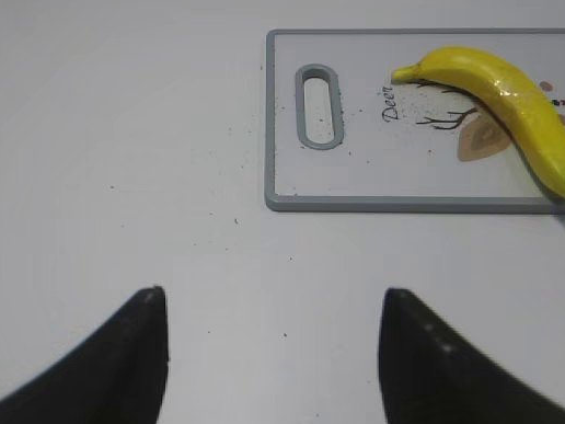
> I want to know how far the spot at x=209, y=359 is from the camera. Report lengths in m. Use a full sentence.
From the viewpoint of this photo, the spot at x=209, y=359 is 0.350 meters away.
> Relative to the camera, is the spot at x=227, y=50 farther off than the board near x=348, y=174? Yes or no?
Yes
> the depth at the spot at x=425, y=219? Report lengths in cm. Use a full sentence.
The camera sees the spot at x=425, y=219 at a depth of 41.8 centimeters.
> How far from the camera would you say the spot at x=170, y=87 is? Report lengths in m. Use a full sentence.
The z-distance from the camera to the spot at x=170, y=87 is 0.502 meters.
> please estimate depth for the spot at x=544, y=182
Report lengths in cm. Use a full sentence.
From where the picture was taken, the spot at x=544, y=182 is about 41.8 centimeters away.
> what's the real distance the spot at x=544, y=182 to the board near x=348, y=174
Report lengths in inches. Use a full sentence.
The straight-line distance between the spot at x=544, y=182 and the board near x=348, y=174 is 5.8 inches.
